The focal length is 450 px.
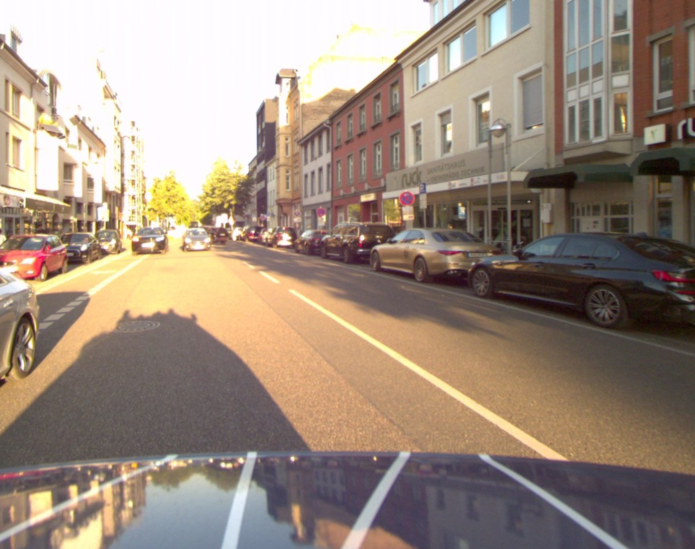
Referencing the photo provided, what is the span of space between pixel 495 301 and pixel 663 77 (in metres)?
6.94

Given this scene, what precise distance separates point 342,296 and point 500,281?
3.19 meters

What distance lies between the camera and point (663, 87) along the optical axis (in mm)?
11912

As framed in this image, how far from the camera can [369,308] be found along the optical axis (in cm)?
910

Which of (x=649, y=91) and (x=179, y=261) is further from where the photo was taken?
(x=179, y=261)

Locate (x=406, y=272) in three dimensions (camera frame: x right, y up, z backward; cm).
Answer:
(153, 9, -1366)

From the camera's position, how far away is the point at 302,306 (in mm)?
9008

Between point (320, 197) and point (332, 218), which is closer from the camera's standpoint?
point (332, 218)

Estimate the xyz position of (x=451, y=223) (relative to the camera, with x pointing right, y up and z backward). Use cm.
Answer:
(491, 261, -2403)

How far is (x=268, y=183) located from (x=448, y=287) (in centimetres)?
5240

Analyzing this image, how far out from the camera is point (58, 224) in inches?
1119

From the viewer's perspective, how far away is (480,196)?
56.4ft

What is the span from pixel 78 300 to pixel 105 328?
3530 millimetres

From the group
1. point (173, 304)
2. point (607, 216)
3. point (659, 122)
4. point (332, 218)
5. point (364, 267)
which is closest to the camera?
point (173, 304)

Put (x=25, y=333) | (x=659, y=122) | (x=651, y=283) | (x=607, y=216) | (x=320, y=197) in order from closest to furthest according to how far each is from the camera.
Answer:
1. (x=25, y=333)
2. (x=651, y=283)
3. (x=659, y=122)
4. (x=607, y=216)
5. (x=320, y=197)

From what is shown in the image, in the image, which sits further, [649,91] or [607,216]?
[607,216]

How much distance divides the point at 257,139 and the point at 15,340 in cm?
6897

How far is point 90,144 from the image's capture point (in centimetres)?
3667

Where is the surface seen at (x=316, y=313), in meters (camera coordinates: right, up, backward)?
(-0.63, -0.70, -8.39)

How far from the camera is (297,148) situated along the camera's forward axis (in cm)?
4506

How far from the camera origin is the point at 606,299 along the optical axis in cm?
767

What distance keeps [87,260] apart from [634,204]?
62.8ft

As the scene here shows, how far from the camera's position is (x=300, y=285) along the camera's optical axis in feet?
39.7
